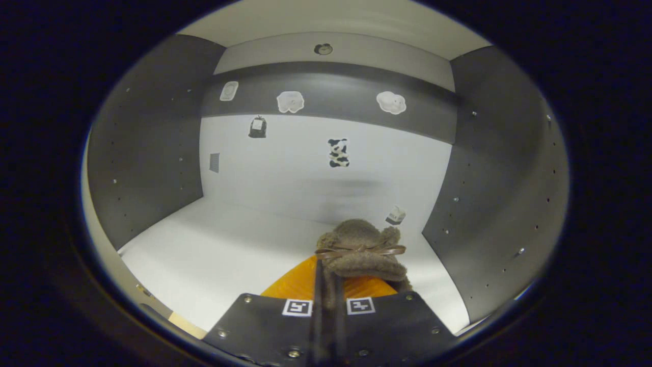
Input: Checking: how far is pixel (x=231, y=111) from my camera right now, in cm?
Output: 23.5 centimeters
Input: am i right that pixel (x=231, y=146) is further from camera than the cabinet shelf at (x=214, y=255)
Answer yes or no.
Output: yes
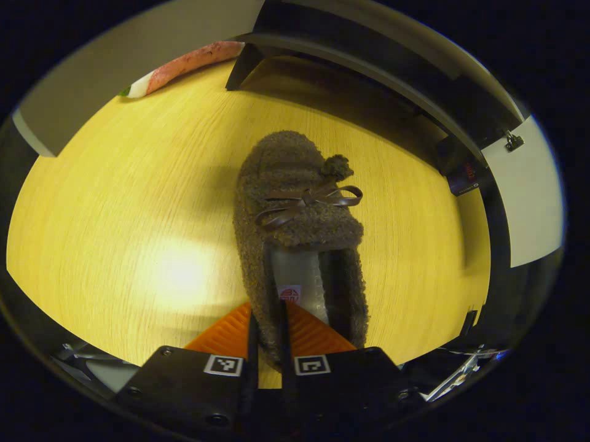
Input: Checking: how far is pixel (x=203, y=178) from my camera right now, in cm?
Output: 17.6 centimeters
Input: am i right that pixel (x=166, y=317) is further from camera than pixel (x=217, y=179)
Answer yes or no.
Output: no
